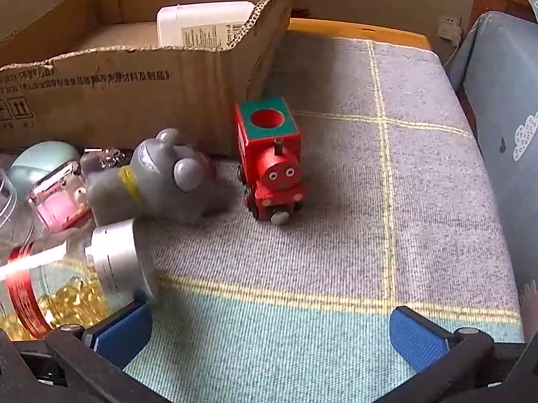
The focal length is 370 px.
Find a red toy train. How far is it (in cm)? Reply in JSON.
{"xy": [269, 136], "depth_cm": 17.5}
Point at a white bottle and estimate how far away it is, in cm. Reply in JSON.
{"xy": [211, 27], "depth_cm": 27.1}
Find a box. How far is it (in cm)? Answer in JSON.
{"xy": [84, 76], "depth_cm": 19.4}
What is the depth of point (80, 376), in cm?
6.6
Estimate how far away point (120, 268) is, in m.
0.14
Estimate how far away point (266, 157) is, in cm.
17.5
